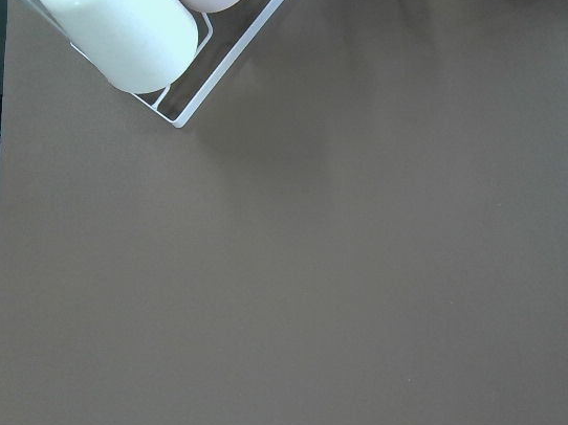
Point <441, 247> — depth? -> 14.5 inches
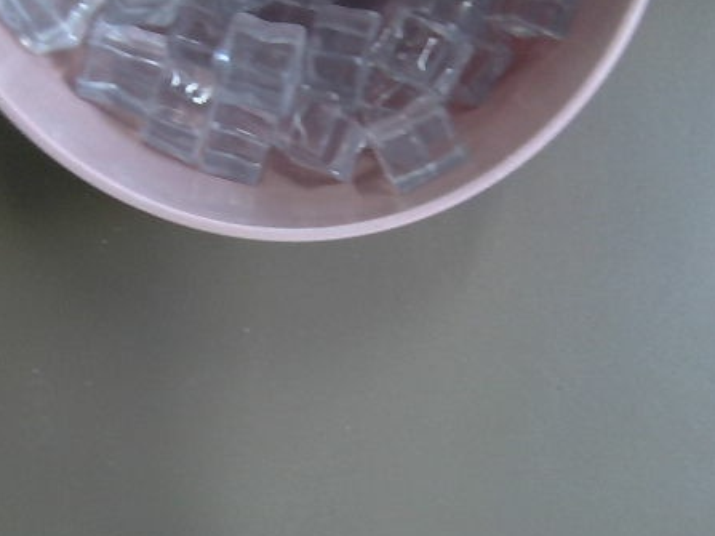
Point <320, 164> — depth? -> 9.8 inches
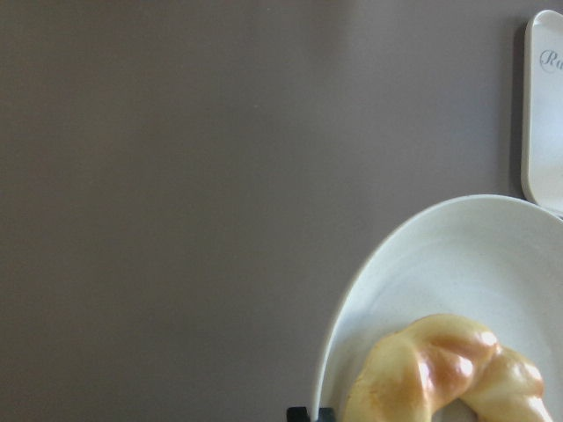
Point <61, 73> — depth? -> 10.6 inches
